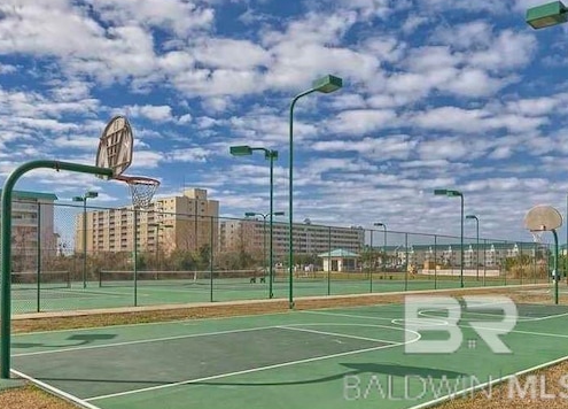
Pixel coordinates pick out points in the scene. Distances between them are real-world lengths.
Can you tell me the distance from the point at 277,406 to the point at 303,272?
38423mm

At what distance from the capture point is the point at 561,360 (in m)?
8.83

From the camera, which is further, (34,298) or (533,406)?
(34,298)

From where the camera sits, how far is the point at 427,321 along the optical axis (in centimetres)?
1441

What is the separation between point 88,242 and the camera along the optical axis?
2458 cm

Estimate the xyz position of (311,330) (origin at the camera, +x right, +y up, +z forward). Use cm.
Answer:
(57, -261, 1265)

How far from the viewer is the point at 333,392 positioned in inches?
267

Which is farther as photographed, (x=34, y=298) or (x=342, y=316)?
(x=34, y=298)

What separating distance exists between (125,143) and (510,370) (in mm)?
6351

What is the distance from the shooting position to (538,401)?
249 inches

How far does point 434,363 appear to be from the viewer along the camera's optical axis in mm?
8529

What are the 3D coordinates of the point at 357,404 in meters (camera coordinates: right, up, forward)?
(0.75, -2.04, 6.19)

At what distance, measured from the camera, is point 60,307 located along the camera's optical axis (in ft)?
62.0

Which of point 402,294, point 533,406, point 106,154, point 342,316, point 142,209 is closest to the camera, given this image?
point 533,406

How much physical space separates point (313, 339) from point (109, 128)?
5158mm

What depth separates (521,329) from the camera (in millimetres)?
13009

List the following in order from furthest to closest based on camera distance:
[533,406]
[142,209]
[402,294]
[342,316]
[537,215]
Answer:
1. [402,294]
2. [537,215]
3. [142,209]
4. [342,316]
5. [533,406]

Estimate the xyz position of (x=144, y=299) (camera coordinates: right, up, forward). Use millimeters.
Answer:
(-5150, -3488, 22610)

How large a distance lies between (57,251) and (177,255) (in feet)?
24.5

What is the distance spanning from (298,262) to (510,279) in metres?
16.1

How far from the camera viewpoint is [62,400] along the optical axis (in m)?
6.56

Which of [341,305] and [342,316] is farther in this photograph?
[341,305]

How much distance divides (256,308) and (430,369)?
10.4 m
